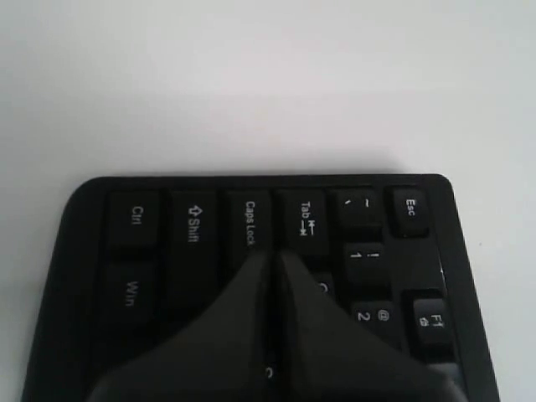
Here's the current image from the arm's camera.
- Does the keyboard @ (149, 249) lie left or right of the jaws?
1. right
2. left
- 2.
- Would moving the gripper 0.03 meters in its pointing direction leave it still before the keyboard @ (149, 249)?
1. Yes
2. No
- 2.
